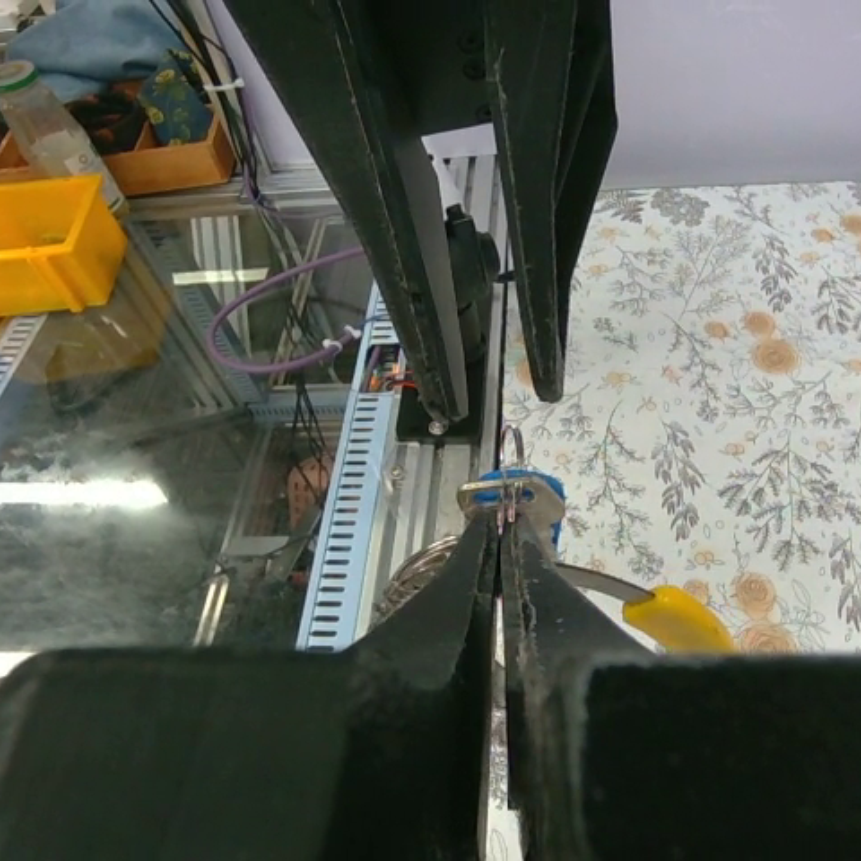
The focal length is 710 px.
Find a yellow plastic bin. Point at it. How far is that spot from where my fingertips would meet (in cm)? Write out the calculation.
Where the fingertips would meet: at (503, 526), depth ≈ 14.9 cm
Yellow plastic bin: at (11, 273), depth ≈ 65.7 cm
Forward = object depth - fingertip depth = 65.7 - 14.9 = 50.8 cm
Right of the fingertips ≈ -46.8 cm
Down from the fingertips ≈ -17.5 cm
Total distance = √(forward² + right² + down²) = √(50.8² + (-46.8)² + (-17.5)²) = 71.3 cm
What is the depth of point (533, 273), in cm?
13.7
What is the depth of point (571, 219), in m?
0.165
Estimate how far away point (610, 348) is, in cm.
62.1
